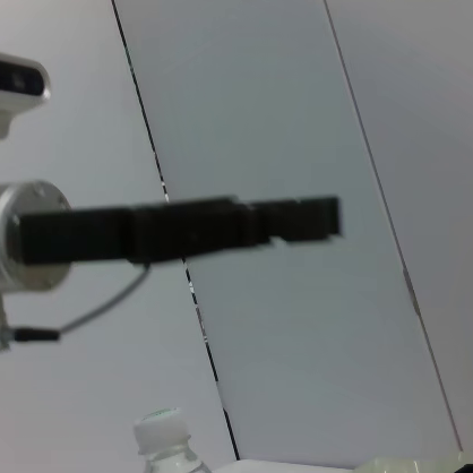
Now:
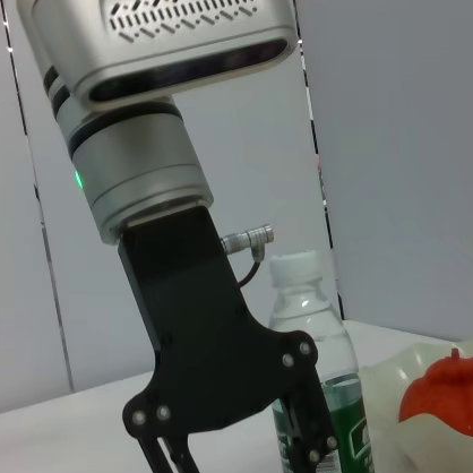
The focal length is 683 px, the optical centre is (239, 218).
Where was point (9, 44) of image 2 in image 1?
out of view
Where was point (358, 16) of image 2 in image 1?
[213, 157]
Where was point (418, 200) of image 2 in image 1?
[292, 327]
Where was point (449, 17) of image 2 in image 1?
[295, 154]
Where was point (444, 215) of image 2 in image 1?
[317, 339]
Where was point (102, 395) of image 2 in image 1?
out of view
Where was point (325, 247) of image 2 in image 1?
[209, 381]
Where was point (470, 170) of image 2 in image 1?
[334, 293]
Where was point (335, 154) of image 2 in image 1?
[209, 288]
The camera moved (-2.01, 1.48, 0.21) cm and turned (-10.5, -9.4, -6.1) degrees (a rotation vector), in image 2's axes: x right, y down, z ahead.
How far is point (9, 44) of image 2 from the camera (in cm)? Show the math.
Same point in image 1: out of view, so can't triangulate
Estimated depth ≈ 86.0 cm
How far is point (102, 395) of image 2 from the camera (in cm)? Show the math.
Same point in image 1: out of view, so can't triangulate
Estimated depth ≈ 83.2 cm
